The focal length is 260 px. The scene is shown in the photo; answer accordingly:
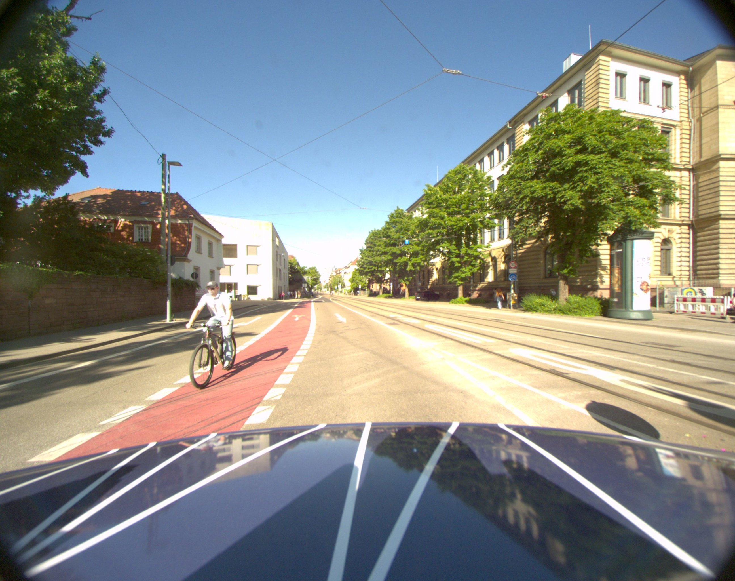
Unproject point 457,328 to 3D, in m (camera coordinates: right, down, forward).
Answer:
(3.74, 1.49, 10.89)

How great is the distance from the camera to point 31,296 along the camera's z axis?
9.17 metres

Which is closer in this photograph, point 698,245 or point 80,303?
point 80,303

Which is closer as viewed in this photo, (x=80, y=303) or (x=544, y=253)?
(x=80, y=303)

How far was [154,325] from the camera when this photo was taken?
522 inches

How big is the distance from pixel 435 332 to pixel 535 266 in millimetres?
20314

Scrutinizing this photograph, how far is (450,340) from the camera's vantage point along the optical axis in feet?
27.7

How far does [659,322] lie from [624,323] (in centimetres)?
206

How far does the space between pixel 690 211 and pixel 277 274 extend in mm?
51302

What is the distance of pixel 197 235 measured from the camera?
2457cm

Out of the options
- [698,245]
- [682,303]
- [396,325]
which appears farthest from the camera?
[698,245]

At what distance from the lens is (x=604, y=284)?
759 inches

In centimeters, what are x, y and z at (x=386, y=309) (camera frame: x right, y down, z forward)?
(145, 137, 2136)

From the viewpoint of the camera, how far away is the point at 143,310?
15.3 metres

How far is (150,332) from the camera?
11370 millimetres

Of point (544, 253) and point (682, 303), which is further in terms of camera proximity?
point (544, 253)

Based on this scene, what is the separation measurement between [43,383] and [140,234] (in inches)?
853

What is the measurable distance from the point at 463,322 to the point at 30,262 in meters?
20.0

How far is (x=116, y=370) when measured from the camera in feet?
20.1

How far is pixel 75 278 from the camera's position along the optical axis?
10899 mm

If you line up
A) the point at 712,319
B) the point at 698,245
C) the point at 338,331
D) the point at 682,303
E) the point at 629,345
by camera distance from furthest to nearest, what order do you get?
the point at 698,245
the point at 682,303
the point at 712,319
the point at 338,331
the point at 629,345

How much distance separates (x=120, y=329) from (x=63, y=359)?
5177 mm

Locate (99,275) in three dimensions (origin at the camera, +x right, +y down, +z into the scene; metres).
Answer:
(-13.14, -0.88, 12.57)
